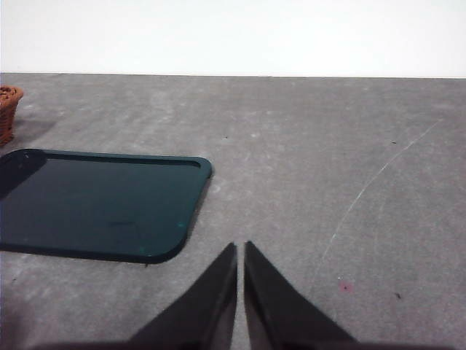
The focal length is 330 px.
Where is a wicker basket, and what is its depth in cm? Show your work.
Pixel: (10, 94)
Edge pixels: (11, 86), (11, 139)
Size in pixels = 139 - 86 = 53 px
Real size ≈ 7.5 cm
Depth = focal length · real size / size in pixels = 330 · 7.5 / 53 = 46.7 cm
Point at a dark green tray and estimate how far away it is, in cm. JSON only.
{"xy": [91, 205], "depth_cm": 33.5}
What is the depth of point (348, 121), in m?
0.496
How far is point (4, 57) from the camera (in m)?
0.748
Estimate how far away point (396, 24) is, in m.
0.612
